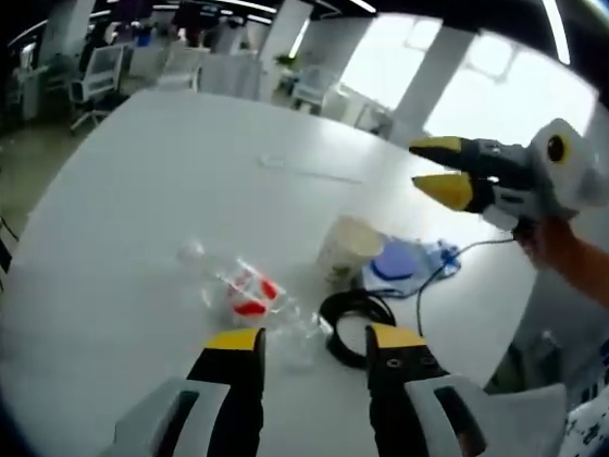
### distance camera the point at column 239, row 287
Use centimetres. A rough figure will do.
20

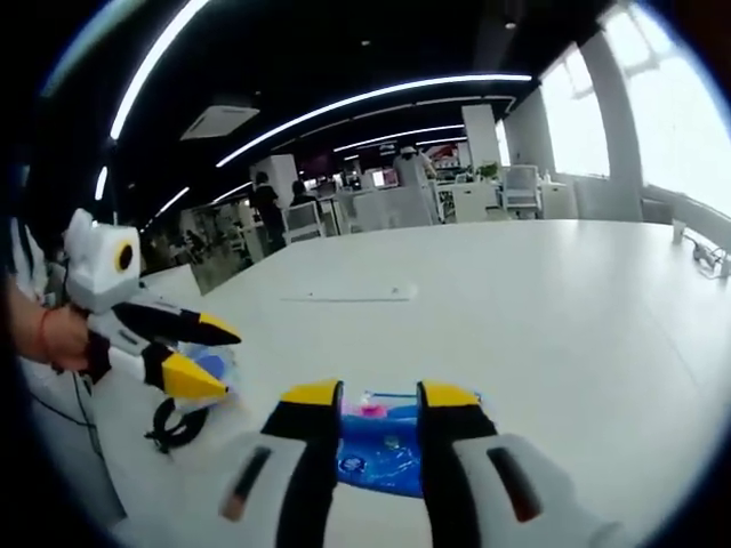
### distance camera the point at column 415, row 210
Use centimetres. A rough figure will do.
146

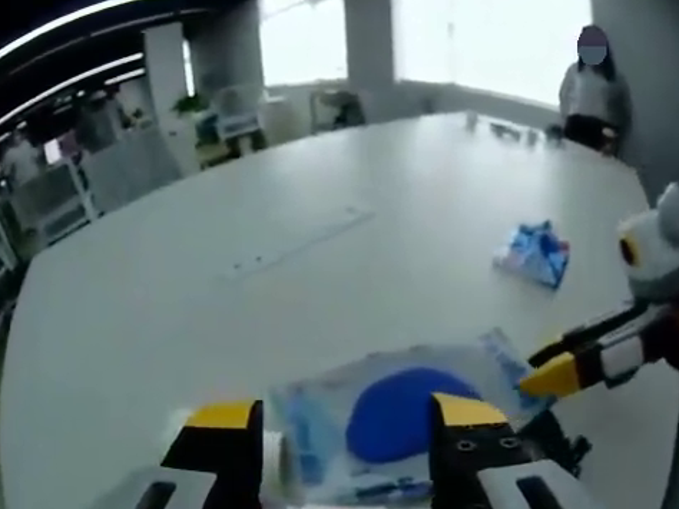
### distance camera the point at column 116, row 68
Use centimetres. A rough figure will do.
344

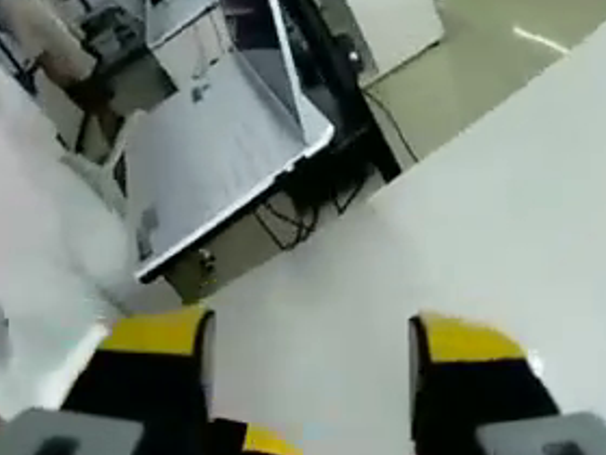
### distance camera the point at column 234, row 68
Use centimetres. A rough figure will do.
65

